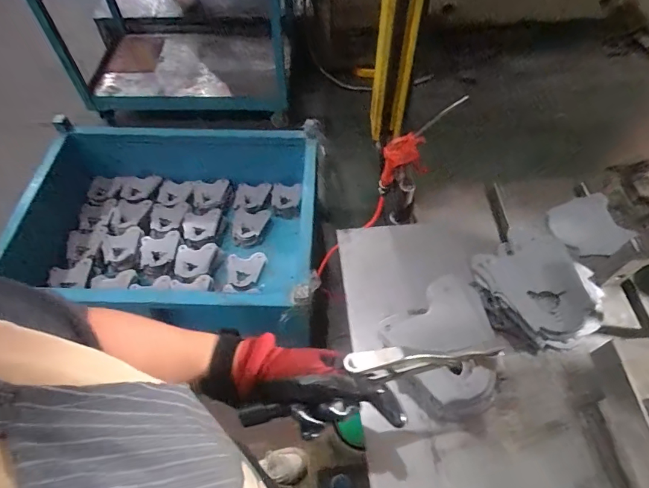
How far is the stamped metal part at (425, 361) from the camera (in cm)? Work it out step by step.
Edge pixels: (345, 370), (503, 347)
True span ≈ 15.6 cm
Span in the image = √((503 − 345)² + (370 − 347)²) = 160 px
Focal length ≈ 420 px
Distance from the camera = focal length × true span ÷ span in the image = 420 × 15.6 ÷ 160 = 41.0 cm
